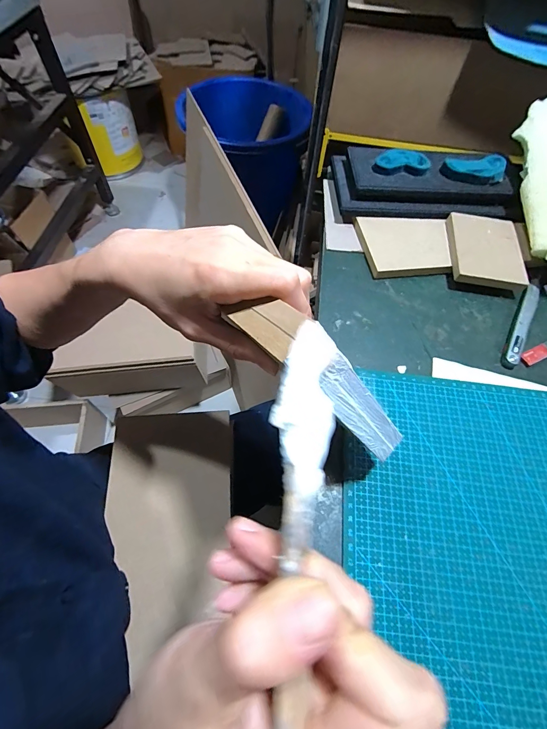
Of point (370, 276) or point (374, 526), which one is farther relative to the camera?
point (370, 276)

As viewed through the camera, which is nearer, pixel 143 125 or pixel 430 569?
pixel 430 569

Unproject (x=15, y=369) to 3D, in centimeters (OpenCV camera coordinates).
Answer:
(-24.8, 0.4, 31.9)

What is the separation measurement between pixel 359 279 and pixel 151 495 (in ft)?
1.20

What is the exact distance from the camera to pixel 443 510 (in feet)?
0.89

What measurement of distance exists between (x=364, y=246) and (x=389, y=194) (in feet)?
0.25

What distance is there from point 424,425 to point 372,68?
0.61 m

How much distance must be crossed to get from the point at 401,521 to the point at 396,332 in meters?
0.19

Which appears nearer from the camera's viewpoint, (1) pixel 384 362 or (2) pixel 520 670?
(2) pixel 520 670

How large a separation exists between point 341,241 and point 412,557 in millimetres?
353

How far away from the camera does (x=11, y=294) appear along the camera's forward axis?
30.6cm

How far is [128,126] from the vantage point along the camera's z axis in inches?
59.35

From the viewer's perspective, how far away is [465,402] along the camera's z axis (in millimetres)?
322

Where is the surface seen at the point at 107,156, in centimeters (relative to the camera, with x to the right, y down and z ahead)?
(-77.2, -96.9, 153.7)

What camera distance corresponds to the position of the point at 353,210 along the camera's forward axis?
43.1 centimetres

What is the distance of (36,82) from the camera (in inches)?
51.21

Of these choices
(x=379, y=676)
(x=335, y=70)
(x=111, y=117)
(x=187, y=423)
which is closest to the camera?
(x=379, y=676)

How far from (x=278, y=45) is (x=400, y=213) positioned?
1831mm

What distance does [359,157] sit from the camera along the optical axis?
448 mm

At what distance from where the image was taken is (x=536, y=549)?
262mm

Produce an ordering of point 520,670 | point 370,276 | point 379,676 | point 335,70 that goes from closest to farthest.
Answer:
point 379,676
point 520,670
point 370,276
point 335,70

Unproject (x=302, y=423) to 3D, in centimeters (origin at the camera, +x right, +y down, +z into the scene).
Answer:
(1.2, 2.3, 13.1)

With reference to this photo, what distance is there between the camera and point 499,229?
0.42 meters
